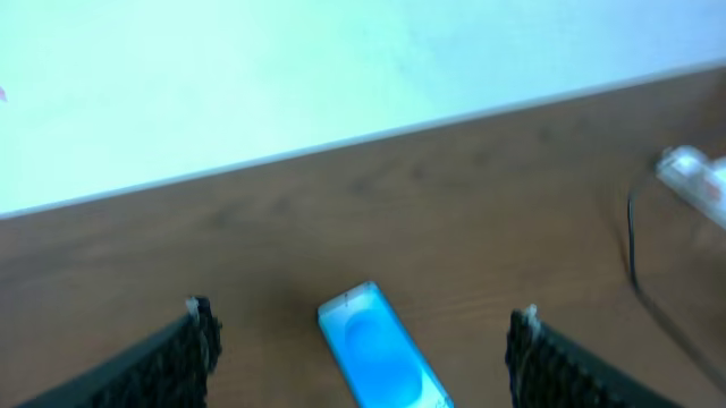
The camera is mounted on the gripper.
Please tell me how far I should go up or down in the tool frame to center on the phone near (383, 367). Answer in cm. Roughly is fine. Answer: 23 down
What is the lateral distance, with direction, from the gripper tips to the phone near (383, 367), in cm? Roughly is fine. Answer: 2 right
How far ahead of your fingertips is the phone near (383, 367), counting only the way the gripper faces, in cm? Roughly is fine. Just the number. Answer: 18
